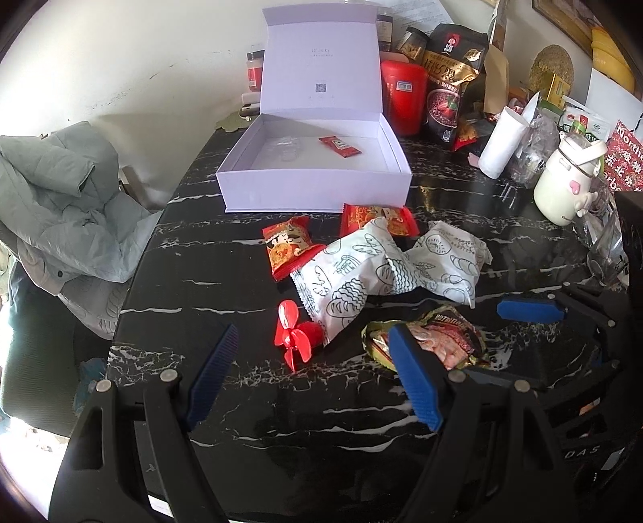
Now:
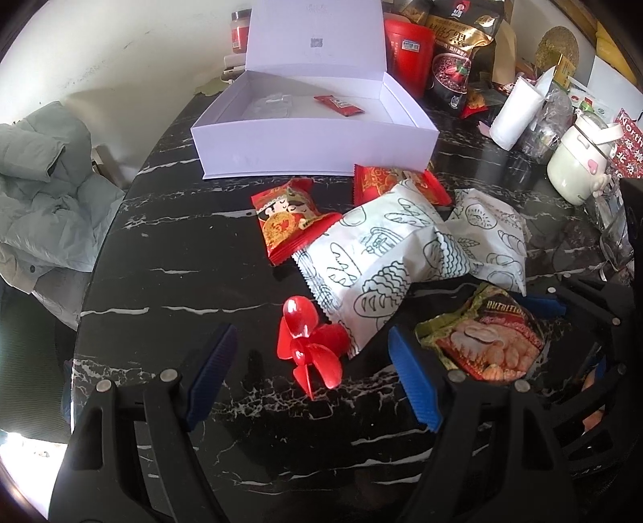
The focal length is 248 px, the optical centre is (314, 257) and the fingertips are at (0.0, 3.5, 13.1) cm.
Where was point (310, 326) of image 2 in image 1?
[294, 322]
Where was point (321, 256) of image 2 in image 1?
[309, 275]
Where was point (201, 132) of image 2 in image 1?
[223, 177]
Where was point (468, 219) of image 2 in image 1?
[428, 247]
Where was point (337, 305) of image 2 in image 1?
[318, 310]
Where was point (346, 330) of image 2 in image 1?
[322, 326]
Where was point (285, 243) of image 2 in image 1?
[284, 265]
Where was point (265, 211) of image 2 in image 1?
[271, 241]
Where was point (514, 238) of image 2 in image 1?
[465, 261]
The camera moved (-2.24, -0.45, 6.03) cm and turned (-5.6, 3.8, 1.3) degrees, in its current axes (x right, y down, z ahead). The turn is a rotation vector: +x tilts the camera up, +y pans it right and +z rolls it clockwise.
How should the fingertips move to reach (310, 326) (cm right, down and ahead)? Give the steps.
In image 1: (294, 322)
Lens distortion: small
Corrected for the turn = (294, 322) rotated by (5.6, -3.8, -1.3) degrees = (279, 298)
Parallax in x = 279 - 310 = -31 px
Pixels from centre = 279 - 314 = -35 px
Depth = (focal length · move right - pixels from centre · move ahead) / parallax = (248 · (-2.24) - (-35) · 6.03) / (-31) = (-555.52 - (-211.05)) / (-31) = -344.47 / (-31) = 11.1 cm
Right of the camera = (x - centre x) · depth / focal length = (310 - 314) · 11.1 / 248 = -0.2 cm
Down from the camera = (y - centre y) · depth / focal length = (326 - 257) · 11.1 / 248 = 3.1 cm
From the fingertips = (right, down, depth) - fingertips = (-0.2, 3.1, 11.1) - (0.0, 3.5, 13.1) = (-0.2, -0.4, -2.0) cm
Between the fingers? yes
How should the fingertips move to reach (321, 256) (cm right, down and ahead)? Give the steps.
In image 1: (309, 275)
Lens distortion: small
Corrected for the turn = (309, 275) rotated by (5.6, -3.8, -1.3) degrees = (293, 251)
Parallax in x = 293 - 321 = -28 px
Pixels from centre = 293 - 314 = -21 px
Depth = (focal length · move right - pixels from centre · move ahead) / parallax = (248 · (-2.24) - (-21) · 6.03) / (-28) = (-555.52 - (-126.63)) / (-28) = -428.89 / (-28) = 15.3 cm
Right of the camera = (x - centre x) · depth / focal length = (321 - 314) · 15.3 / 248 = 0.4 cm
Down from the camera = (y - centre y) · depth / focal length = (256 - 257) · 15.3 / 248 = -0.1 cm
From the fingertips = (right, down, depth) - fingertips = (0.4, -0.1, 15.3) - (0.0, 3.5, 13.1) = (0.4, -3.6, 2.2) cm
Between the fingers? no
